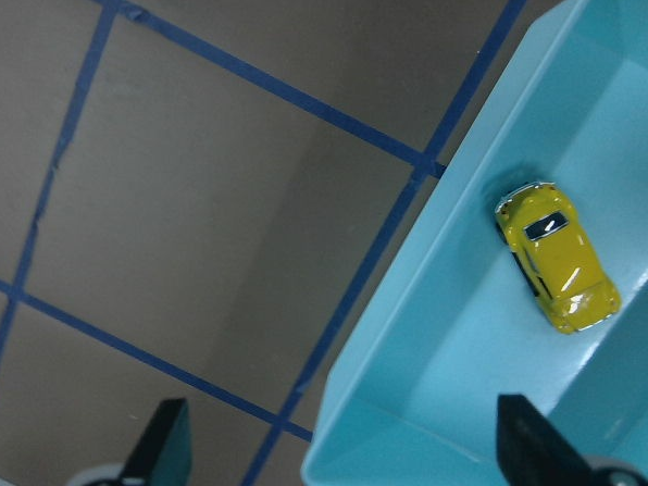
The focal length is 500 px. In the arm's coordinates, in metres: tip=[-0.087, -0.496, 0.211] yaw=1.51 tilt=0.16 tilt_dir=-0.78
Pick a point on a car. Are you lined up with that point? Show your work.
Car: at (545, 236)
Going straight down, the gripper lands at: (350, 242)
Error right in the picture ≈ 0.122 m
Error up in the picture ≈ 0.016 m
Picture right, in the arm's axes = (cos(yaw), sin(yaw)) = (cos(1.51), sin(1.51)) = (0.061, 0.998)
Picture up, in the arm's axes = (-sin(yaw), cos(yaw)) = (-0.998, 0.061)
Move = error right × picture right + error up × picture up = 0.122 × (0.061, 0.998) + 0.016 × (-0.998, 0.061) = (-0.009, 0.123) m
Target = tip + move = (-0.087, -0.496) + (-0.009, 0.123) = (-0.096, -0.373) m
Length of the move = √((-0.009)² + 0.123²) = 0.123 m
Lined up (within 0.02 m)? 0.123 ≥ 0.02, so no
